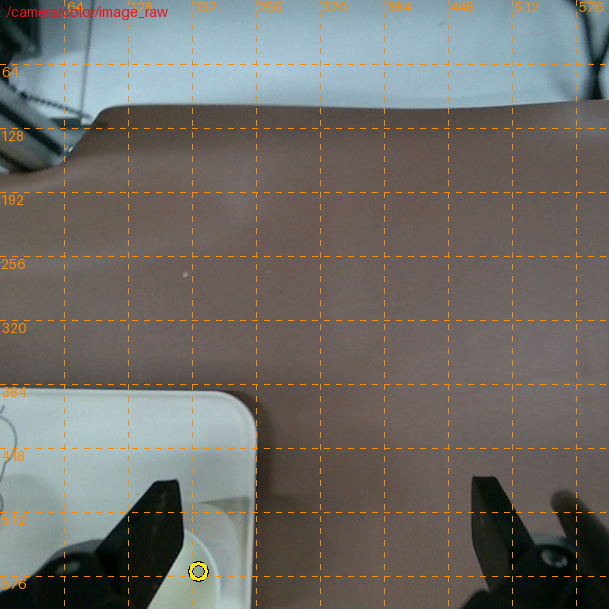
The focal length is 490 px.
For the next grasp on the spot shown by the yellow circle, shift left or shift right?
left
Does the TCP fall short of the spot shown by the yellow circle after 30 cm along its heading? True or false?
false
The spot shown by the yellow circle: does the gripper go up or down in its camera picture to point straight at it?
down
